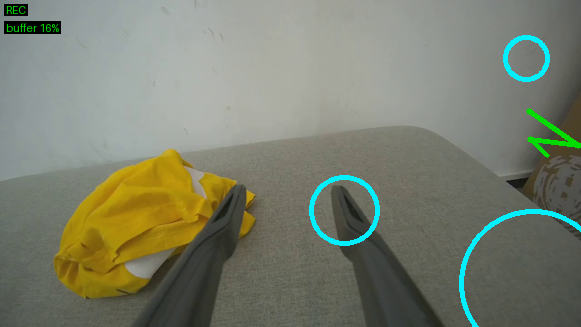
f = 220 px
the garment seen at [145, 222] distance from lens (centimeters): 18.1
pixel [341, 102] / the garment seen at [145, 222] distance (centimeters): 47.9
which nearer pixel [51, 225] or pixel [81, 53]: pixel [51, 225]
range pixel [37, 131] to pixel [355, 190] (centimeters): 79.7
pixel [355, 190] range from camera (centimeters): 29.3
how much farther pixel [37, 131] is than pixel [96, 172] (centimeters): 13.2
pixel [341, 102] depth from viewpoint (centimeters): 54.5
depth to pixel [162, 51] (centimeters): 46.4
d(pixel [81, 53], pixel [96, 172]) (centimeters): 26.5
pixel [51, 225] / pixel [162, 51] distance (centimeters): 36.9
